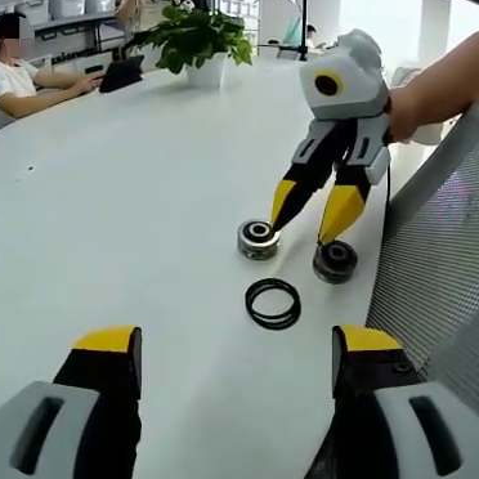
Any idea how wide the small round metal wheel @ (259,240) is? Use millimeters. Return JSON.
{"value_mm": 40}

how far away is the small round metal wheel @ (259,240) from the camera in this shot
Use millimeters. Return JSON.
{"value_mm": 260}

